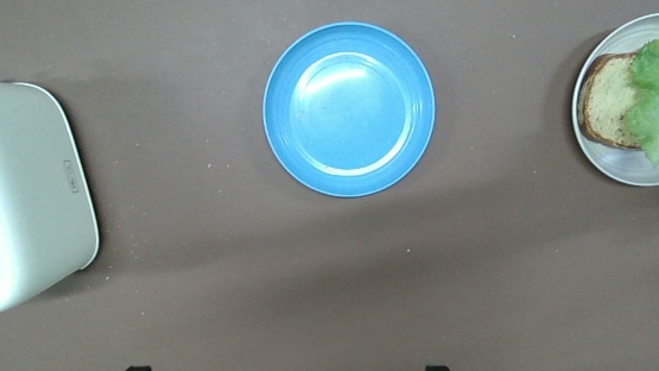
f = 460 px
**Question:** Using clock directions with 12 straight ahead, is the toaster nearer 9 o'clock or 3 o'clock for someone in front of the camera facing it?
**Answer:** 3 o'clock

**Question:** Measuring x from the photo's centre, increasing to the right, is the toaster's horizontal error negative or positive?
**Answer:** negative

